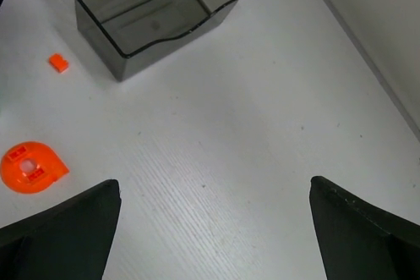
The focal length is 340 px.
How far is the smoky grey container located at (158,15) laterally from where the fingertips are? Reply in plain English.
The lateral offset of the smoky grey container located at (158,15) from the gripper fingertips is 7.2 cm left.

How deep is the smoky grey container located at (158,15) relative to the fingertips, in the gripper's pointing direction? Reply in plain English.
For the fingertips to be even with the smoky grey container located at (158,15), the arm must advance 28.2 cm.

